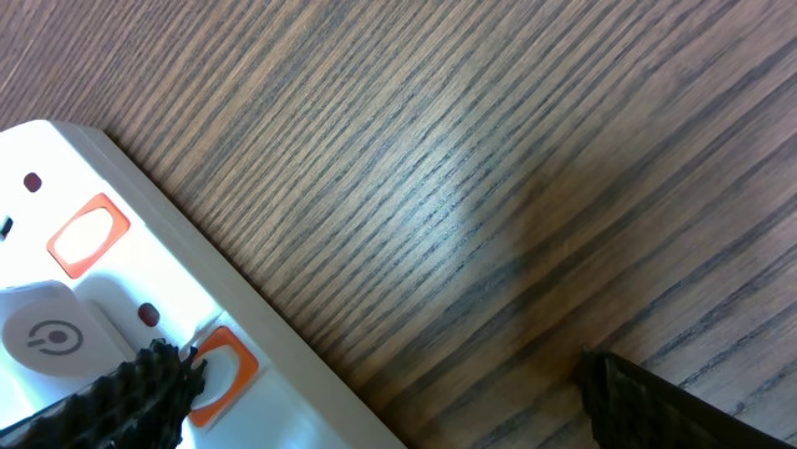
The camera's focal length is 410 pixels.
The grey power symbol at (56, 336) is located 0.073 meters from the end effector's fingertips.
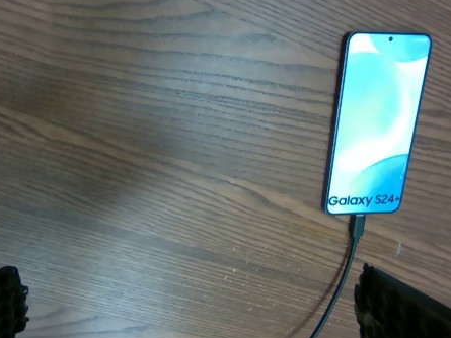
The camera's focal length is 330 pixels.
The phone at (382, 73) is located 0.270 meters from the end effector's fingertips.
